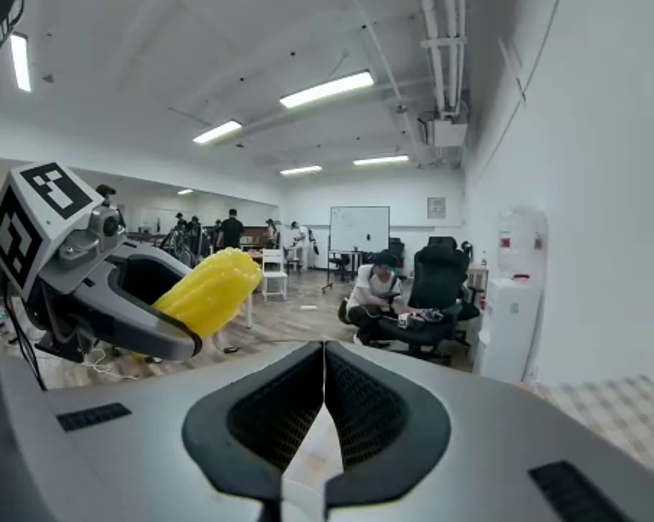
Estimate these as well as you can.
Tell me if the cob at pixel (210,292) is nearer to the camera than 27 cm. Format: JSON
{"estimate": true}
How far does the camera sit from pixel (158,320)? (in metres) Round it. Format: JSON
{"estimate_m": 0.13}
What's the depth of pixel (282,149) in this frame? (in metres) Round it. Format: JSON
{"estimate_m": 4.94}
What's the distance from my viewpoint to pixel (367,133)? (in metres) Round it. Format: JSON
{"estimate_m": 3.98}
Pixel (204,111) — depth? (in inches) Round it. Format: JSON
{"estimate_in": 135}
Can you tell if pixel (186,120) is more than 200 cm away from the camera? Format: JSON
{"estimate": true}
